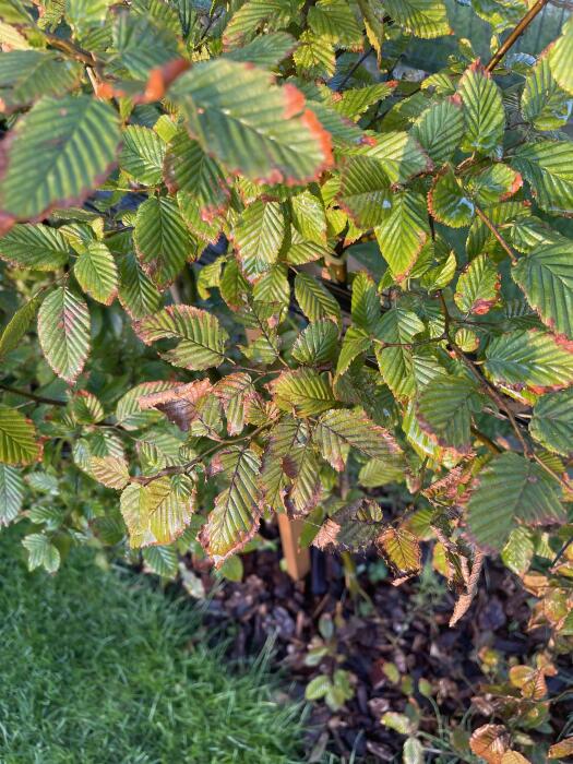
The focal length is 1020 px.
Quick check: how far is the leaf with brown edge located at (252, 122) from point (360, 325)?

Just about 171 mm.

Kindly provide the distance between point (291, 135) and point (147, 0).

Roughly 143 mm in a straight line.

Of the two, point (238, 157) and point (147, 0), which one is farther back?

My answer is point (147, 0).

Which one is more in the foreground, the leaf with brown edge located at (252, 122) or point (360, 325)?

The leaf with brown edge located at (252, 122) is closest.

